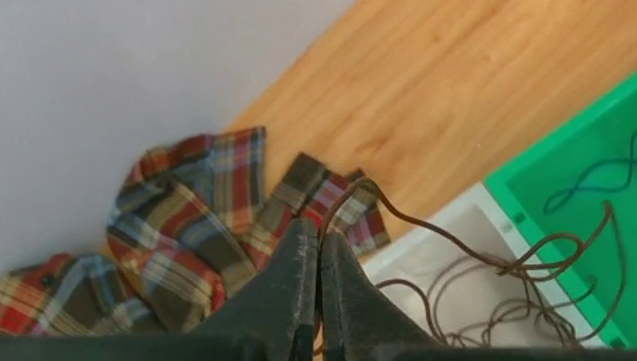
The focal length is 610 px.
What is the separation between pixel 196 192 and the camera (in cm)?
57.7

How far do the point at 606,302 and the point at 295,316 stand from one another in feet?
1.219

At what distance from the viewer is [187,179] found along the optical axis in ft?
1.934

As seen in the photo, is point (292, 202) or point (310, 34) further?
point (310, 34)

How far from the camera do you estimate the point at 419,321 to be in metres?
0.436

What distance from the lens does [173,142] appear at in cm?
58.0

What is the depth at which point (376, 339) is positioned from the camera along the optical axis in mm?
83

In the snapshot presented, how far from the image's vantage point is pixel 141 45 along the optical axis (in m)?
0.492

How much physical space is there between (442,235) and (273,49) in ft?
0.861

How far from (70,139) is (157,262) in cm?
13.0

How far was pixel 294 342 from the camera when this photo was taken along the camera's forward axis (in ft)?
0.263

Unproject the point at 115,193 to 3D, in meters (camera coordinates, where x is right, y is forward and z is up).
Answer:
(-0.196, 0.582, -0.013)

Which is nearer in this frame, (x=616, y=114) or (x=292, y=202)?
(x=616, y=114)

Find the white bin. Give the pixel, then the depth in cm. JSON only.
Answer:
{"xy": [419, 244], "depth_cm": 39.7}

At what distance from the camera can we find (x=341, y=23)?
1.920 feet

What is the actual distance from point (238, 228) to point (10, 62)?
226mm

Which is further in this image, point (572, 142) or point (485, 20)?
point (485, 20)

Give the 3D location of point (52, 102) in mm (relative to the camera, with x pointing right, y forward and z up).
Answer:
(-213, 481, 62)
